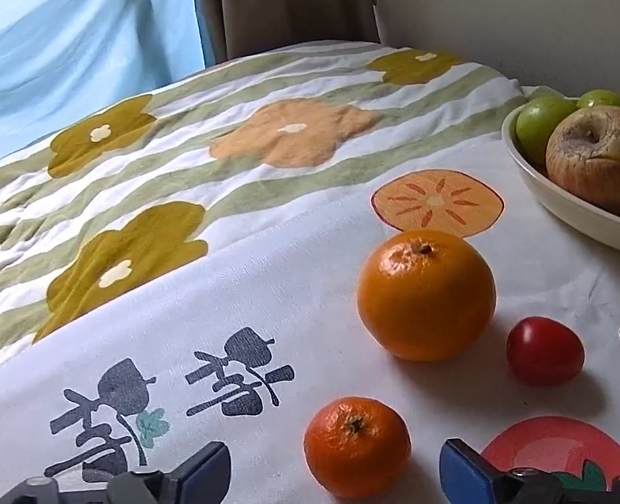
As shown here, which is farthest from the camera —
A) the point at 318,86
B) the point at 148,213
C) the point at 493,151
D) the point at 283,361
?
the point at 318,86

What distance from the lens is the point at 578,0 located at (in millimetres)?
831

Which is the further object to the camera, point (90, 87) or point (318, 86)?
point (90, 87)

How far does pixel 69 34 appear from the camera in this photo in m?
1.216

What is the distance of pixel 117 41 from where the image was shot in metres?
1.313

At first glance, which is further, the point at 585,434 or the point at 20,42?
the point at 20,42

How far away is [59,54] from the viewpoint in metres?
1.224

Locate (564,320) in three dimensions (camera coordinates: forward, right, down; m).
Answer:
(0.217, 0.127, 0.030)

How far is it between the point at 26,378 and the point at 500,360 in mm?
256

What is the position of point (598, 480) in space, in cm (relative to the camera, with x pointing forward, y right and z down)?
(15.1, 11.5, 8.6)

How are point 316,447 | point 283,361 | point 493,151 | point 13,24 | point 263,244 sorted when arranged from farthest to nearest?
point 13,24 > point 493,151 > point 263,244 > point 283,361 > point 316,447

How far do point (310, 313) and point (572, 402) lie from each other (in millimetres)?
135

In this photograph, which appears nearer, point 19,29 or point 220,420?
point 220,420

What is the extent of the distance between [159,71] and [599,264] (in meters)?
1.475

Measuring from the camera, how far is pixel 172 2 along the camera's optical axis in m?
1.339

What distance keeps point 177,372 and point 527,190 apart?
0.250m

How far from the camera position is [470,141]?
73.6cm

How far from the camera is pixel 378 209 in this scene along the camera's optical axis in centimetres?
31.0

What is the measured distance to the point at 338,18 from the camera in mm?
1448

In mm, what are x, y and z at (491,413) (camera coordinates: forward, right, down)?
(185, 76, 66)

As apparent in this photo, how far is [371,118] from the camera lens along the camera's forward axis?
2.807ft

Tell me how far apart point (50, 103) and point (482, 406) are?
1480 millimetres

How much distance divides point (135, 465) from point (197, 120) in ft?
2.834
